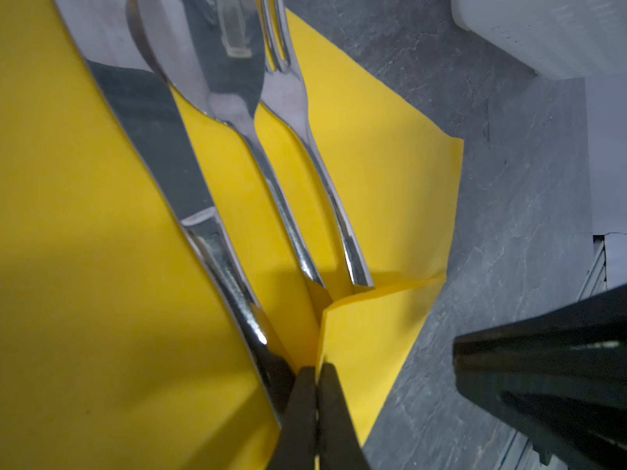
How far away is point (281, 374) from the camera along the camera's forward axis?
9.7 cm

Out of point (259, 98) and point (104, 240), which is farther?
point (259, 98)

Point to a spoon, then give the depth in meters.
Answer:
(231,106), 0.084 meters

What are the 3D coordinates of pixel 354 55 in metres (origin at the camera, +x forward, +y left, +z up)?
(0.120, -0.018, 0.077)

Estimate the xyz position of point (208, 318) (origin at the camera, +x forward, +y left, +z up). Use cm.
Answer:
(8.4, 3.3, -2.5)

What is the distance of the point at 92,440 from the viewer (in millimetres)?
69

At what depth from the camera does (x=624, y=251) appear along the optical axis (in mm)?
482

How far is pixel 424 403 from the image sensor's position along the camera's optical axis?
157mm

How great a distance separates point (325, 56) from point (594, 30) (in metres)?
0.180

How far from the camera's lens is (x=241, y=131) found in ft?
0.287

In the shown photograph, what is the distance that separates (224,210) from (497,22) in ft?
0.624

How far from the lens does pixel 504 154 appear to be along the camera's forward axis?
21.9 cm

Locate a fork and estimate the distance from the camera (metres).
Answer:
(297, 106), 0.100 metres

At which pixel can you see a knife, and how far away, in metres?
[158, 134], 0.074 metres

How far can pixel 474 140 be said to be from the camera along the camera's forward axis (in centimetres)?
18.8

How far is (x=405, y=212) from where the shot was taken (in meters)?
0.141

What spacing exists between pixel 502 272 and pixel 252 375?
0.714ft

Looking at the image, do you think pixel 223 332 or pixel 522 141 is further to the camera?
pixel 522 141

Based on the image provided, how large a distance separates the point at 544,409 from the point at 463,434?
114 millimetres
